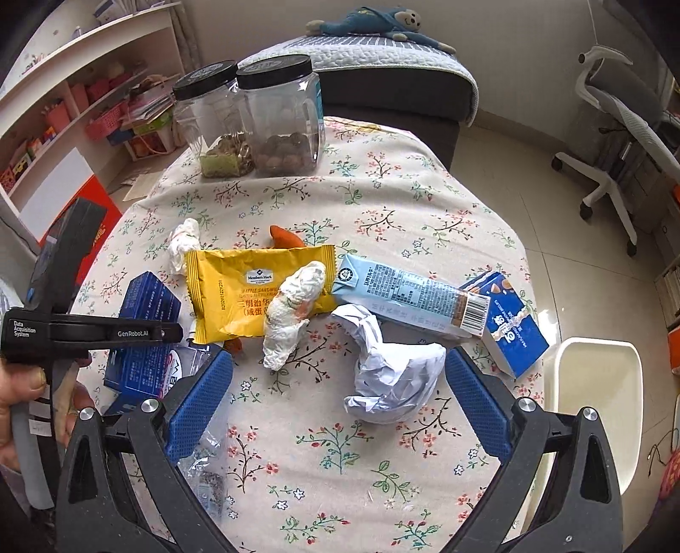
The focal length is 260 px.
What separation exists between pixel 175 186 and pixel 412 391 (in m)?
0.407

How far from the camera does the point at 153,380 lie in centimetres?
15.1

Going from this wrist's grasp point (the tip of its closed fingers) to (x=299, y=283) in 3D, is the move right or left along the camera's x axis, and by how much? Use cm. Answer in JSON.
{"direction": "left", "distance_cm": 3.2}

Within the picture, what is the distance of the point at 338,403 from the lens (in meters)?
0.190

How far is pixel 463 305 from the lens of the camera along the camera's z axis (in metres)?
0.172

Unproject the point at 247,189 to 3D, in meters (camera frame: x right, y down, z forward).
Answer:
(-0.120, -0.115, 0.310)

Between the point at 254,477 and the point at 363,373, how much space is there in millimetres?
130

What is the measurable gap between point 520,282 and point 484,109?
3.650 feet

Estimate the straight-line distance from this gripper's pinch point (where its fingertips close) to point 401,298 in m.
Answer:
0.069

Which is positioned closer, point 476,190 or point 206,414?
point 206,414

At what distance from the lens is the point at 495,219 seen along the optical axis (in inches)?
11.55

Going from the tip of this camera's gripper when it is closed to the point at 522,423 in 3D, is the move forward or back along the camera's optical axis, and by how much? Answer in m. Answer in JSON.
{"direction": "back", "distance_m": 0.073}

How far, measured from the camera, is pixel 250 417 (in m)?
0.184

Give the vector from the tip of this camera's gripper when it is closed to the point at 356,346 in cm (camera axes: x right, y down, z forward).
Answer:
(1.2, 2.0, 8.6)

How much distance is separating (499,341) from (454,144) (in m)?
0.525

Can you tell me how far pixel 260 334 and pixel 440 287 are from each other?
145 millimetres

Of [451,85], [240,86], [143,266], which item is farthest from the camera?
[451,85]

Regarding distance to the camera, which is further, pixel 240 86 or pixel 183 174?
pixel 183 174

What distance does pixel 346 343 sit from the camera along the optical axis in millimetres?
217

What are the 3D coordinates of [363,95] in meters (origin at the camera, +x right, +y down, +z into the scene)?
(0.049, -0.393, 0.464)

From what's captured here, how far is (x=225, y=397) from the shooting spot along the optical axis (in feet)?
0.632

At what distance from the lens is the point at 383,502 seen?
14.4cm

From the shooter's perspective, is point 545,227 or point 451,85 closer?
point 451,85

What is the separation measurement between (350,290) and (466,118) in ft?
1.723

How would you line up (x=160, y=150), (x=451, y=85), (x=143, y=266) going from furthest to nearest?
(x=160, y=150), (x=451, y=85), (x=143, y=266)

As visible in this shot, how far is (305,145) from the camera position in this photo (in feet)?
0.997

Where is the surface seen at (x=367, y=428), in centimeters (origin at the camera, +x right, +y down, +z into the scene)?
(2.1, 11.6, 17.9)
